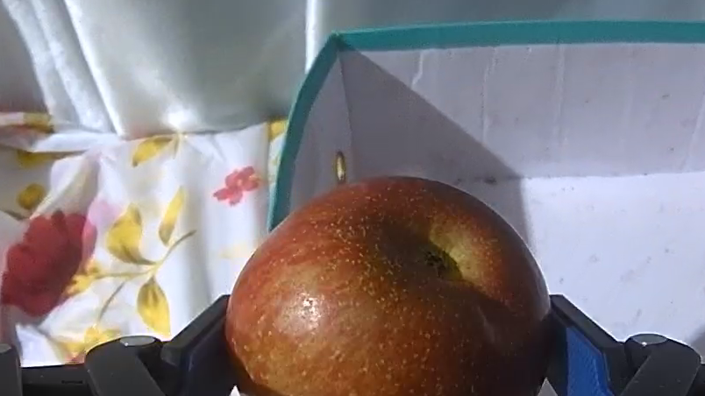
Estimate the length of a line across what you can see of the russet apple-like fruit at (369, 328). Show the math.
Actual size ≈ 5.8 cm
Endpoints: (225, 331), (546, 325)
Size in the image = √((546 - 225)² + (331 - 325)²) = 321 px
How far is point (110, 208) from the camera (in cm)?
39.1
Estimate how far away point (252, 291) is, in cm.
11.0
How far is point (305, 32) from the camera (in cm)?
39.4
